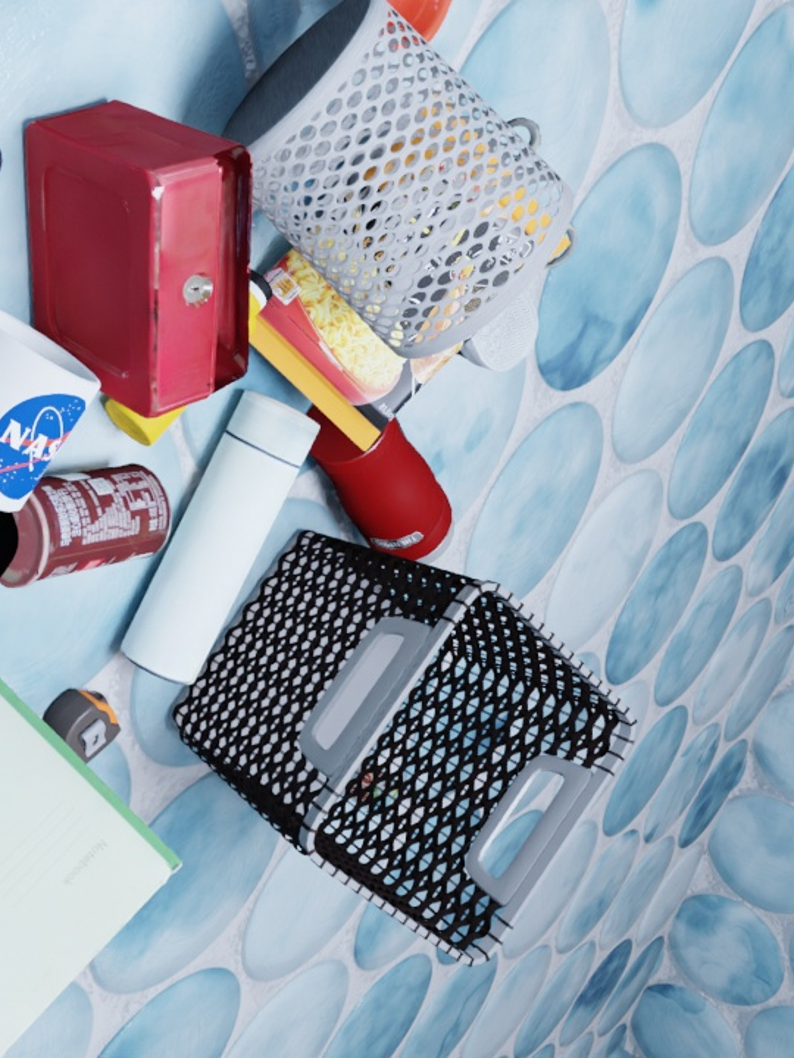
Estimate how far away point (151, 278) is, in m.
0.762
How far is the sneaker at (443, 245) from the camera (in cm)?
108.1
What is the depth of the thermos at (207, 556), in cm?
104.8
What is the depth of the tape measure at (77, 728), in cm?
105.2
